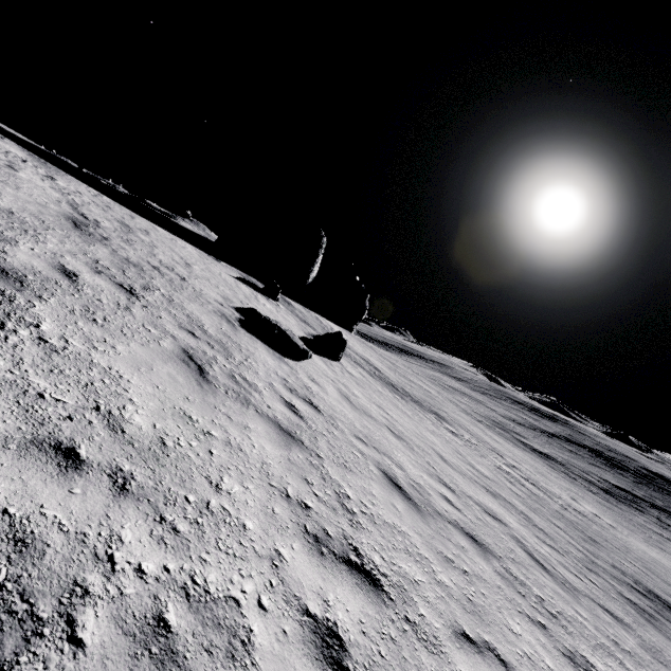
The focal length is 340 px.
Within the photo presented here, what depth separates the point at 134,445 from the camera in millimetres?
2909

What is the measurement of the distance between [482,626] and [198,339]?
232 inches

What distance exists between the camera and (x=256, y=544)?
110 inches

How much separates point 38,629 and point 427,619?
3.28 meters

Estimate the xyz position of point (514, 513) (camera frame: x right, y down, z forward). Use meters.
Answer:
(5.62, 5.61, 10.61)

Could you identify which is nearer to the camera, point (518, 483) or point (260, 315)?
point (260, 315)

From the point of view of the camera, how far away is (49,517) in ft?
6.45

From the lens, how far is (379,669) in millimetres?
2487

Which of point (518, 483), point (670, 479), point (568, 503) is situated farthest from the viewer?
point (670, 479)

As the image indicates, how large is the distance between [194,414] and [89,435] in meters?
1.31

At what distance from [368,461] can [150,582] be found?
4914 millimetres

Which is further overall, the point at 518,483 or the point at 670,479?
the point at 670,479

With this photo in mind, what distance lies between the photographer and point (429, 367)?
71739mm

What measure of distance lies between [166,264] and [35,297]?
6.98 meters

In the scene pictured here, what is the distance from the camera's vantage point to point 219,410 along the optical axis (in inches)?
175

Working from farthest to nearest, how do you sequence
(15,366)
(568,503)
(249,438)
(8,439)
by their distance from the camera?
1. (568,503)
2. (249,438)
3. (15,366)
4. (8,439)

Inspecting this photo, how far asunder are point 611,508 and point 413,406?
646 inches

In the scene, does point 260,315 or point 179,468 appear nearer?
point 179,468

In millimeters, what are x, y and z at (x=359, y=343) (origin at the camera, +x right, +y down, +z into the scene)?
(2404, 850, 34155)

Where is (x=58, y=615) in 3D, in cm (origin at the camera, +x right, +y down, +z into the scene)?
(-132, 133, 161)

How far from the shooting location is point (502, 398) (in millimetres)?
59607

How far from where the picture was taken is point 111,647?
64.1 inches

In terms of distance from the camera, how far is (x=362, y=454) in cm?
664
